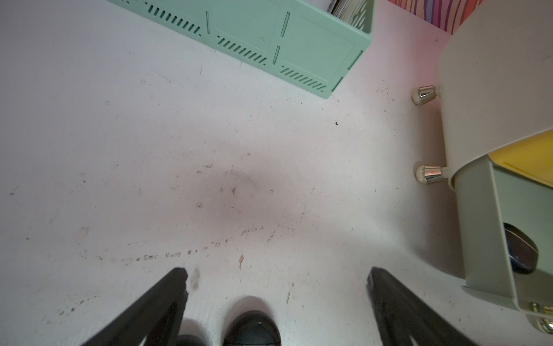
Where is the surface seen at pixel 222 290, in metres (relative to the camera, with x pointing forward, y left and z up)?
(0.173, 0.049, -0.101)

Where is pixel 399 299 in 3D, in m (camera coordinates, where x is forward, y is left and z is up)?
(0.074, -0.046, -0.046)

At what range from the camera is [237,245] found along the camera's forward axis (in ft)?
0.611

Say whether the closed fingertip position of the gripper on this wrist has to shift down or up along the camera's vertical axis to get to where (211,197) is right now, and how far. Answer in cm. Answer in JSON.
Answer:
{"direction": "up", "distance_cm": 2.5}

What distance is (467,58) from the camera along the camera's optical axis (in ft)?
0.715

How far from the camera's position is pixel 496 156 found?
0.169 meters

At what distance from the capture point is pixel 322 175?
0.231m

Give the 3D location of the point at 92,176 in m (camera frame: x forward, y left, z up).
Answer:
(0.170, 0.163, -0.005)

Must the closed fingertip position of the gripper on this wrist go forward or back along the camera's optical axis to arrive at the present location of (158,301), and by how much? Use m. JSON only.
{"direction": "back", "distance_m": 0.020}

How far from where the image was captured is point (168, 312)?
0.083m

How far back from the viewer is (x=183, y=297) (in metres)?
0.097

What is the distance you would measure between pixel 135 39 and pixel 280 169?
0.690ft

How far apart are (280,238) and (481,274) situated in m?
0.178

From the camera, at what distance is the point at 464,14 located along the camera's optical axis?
1.310ft

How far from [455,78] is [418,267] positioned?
0.216 metres

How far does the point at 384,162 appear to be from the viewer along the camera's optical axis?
0.857ft

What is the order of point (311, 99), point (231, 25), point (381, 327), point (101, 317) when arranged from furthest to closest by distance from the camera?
point (311, 99) > point (231, 25) > point (101, 317) > point (381, 327)

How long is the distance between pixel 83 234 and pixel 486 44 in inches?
16.34

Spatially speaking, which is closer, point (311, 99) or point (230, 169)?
point (230, 169)

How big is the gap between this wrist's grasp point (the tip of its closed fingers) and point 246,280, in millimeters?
101

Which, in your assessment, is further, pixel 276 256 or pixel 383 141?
pixel 383 141

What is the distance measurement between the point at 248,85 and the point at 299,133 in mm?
84

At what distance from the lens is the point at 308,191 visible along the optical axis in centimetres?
22.1

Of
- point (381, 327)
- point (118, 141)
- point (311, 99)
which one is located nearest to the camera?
point (381, 327)

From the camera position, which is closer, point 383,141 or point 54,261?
point 54,261

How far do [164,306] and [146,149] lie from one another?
0.502 ft

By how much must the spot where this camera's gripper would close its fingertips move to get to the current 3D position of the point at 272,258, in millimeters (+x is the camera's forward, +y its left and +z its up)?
(96, 5, -31)
